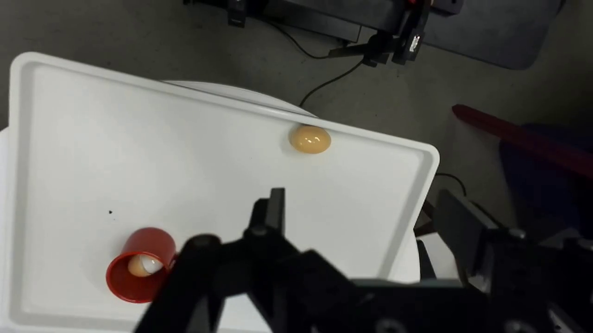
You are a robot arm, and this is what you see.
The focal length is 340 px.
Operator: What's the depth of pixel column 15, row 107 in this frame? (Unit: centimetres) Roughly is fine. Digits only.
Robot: 48
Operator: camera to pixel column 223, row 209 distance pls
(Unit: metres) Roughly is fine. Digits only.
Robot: 0.60
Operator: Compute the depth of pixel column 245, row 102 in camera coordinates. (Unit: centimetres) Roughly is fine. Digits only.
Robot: 52
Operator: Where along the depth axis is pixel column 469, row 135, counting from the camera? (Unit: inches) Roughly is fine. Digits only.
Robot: 60
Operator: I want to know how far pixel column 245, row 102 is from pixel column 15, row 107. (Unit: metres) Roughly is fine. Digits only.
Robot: 0.32
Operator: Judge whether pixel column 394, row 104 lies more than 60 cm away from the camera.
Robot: Yes
